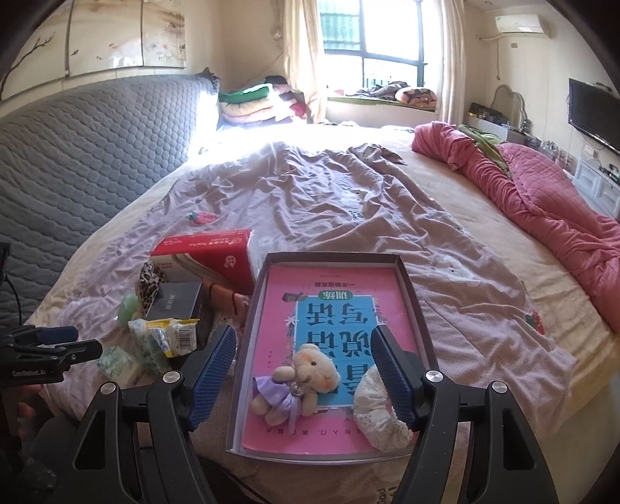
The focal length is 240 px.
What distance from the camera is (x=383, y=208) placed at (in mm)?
513

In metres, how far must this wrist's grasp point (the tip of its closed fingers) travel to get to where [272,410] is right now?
0.136

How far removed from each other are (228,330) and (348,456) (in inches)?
7.79

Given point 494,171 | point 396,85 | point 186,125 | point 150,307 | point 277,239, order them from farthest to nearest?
1. point 396,85
2. point 186,125
3. point 494,171
4. point 277,239
5. point 150,307

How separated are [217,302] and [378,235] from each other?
328 mm

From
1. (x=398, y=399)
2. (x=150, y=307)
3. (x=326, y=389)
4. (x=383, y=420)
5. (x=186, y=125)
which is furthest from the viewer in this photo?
(x=186, y=125)

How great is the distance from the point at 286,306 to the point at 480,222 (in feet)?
1.902

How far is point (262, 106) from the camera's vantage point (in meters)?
1.577

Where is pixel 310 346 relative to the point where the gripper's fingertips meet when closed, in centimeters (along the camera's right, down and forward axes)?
(0.4, 5.6, 13.5)

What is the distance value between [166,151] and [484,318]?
1.355 m

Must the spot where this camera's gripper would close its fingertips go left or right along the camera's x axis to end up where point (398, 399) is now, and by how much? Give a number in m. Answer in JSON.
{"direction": "right", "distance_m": 0.034}

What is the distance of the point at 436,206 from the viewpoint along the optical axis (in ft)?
1.876

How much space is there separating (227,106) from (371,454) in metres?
2.125

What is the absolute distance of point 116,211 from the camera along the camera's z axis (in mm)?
667

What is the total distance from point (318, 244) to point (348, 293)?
0.400 feet

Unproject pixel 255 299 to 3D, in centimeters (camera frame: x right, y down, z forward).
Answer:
(-6.9, 4.6, 32.3)

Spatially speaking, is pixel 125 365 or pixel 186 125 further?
pixel 186 125

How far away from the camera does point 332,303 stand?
0.346m

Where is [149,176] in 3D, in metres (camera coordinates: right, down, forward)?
(-0.695, -0.396, 0.853)

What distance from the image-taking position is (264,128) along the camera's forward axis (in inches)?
61.26

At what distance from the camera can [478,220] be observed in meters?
0.542

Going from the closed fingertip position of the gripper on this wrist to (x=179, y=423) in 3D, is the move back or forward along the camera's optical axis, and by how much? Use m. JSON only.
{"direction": "back", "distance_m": 0.076}

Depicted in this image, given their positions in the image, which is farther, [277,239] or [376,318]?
[277,239]

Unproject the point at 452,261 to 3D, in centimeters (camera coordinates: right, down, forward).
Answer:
(28.3, -0.8, 40.0)

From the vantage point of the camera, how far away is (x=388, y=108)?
232.2cm

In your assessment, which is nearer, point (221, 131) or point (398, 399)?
point (398, 399)

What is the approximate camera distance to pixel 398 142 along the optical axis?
3.875 feet
